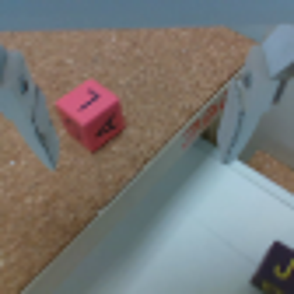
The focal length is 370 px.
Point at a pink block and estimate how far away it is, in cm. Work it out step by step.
Location: (92, 113)
Opposite edges: (75, 89), (108, 138)
Size in pixels = √((108 − 75)² + (138 − 89)²) = 59 px
Physical size ≈ 4.4 cm
Depth = focal length × physical size ÷ size in pixels = 370 × 4.4 ÷ 59 = 27.6 cm
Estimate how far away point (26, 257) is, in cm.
24.8
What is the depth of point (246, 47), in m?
0.348
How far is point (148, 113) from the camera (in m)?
0.309
